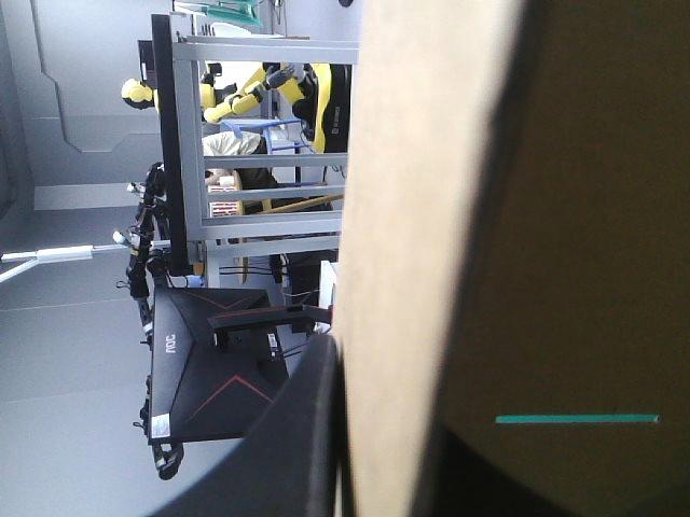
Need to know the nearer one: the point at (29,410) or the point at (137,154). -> point at (29,410)
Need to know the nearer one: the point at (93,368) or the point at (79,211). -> point at (93,368)
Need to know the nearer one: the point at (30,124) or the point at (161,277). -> point at (161,277)
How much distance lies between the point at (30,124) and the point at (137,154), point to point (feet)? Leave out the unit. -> 3
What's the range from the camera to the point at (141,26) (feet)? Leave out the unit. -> 15
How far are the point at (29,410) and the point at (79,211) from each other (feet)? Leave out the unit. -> 8
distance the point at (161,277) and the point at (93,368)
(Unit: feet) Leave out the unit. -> 5
